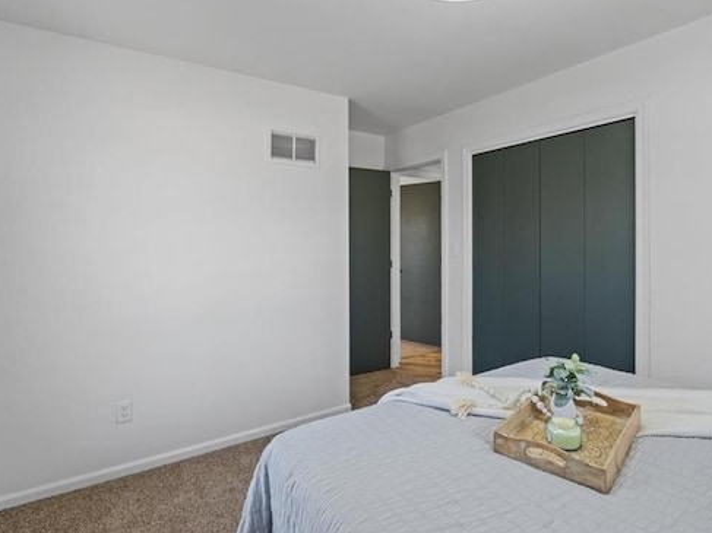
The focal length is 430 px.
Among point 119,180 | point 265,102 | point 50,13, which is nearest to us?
point 50,13

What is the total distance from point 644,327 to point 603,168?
98 centimetres

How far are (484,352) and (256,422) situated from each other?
5.96 ft

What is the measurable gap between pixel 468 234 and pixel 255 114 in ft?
6.23

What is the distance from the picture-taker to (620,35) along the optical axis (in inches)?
88.5

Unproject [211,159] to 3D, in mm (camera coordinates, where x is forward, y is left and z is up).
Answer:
(2703, 905, 674)

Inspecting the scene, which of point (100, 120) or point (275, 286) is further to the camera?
point (275, 286)

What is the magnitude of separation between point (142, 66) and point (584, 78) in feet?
8.71

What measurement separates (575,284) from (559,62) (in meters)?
1.41

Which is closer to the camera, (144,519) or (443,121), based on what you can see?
(144,519)

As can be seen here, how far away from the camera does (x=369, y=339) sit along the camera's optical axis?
173 inches

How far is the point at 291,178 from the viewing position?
3.03 metres

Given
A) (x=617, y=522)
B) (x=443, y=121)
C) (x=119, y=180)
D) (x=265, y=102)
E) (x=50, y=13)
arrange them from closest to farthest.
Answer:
1. (x=617, y=522)
2. (x=50, y=13)
3. (x=119, y=180)
4. (x=265, y=102)
5. (x=443, y=121)

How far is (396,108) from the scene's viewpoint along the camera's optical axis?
3.52m

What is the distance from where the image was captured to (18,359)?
2.22 metres

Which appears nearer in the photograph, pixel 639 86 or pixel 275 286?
pixel 639 86

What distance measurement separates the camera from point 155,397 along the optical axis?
2.59m

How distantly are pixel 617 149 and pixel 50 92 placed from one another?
3168 mm

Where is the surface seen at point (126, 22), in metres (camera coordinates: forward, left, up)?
(2.13, 1.14, 1.22)

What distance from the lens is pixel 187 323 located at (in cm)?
267

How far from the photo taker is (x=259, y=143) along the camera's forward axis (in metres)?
2.89

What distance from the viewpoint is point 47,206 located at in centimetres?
224

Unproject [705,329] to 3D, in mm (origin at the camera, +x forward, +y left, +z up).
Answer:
(2153, -1776, -316)
